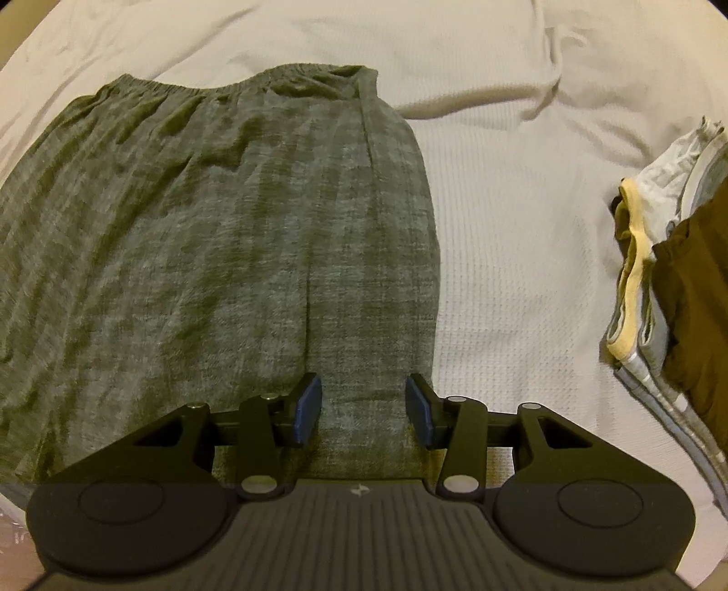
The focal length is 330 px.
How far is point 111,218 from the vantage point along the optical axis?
174 millimetres

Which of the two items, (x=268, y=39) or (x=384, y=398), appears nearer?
(x=384, y=398)

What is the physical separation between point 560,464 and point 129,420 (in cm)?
19.1

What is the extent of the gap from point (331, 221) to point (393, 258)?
3.8 cm

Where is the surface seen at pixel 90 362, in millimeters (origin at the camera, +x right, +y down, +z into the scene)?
(-169, 35, 158)

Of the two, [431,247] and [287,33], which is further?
[287,33]

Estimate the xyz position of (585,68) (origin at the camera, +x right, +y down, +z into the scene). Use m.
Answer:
(0.204, -0.216, 0.189)

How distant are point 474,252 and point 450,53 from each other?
0.585 feet

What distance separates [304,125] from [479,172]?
114 millimetres

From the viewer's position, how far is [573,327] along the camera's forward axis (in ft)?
0.512

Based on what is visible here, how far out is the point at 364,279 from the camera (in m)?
0.158

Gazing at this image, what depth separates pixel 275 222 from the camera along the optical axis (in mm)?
168

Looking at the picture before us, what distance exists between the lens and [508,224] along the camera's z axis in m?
0.174

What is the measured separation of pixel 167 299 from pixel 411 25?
0.290 meters

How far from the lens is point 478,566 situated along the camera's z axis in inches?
1.41

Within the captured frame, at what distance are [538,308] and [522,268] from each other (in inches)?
0.93

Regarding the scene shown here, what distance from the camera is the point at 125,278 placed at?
0.168 meters

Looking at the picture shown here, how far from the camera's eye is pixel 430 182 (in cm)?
18.2

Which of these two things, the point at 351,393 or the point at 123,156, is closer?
the point at 351,393

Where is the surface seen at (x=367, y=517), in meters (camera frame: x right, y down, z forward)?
(0.001, 0.036, 0.049)

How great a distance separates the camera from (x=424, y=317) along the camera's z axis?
15.5 cm
